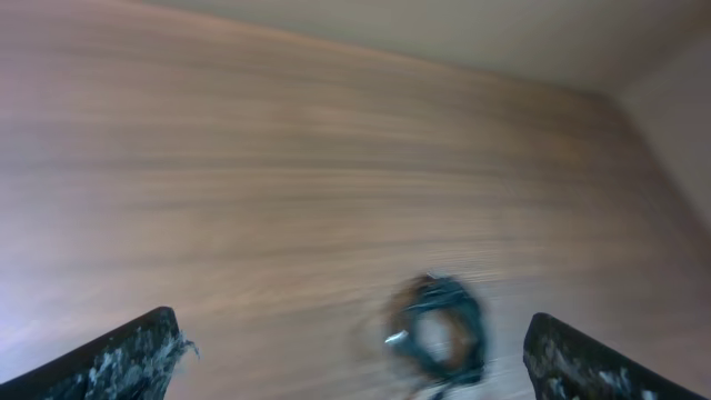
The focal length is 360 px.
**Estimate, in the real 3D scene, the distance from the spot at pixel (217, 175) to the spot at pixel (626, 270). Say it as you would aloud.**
fifty-nine centimetres

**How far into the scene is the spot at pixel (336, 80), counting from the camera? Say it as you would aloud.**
forty-nine centimetres

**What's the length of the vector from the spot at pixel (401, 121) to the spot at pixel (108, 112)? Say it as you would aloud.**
thirty-four centimetres

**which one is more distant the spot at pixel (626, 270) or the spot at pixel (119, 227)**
the spot at pixel (626, 270)

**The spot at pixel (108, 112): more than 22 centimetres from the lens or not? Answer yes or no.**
yes

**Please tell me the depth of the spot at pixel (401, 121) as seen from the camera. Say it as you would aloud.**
fifty centimetres

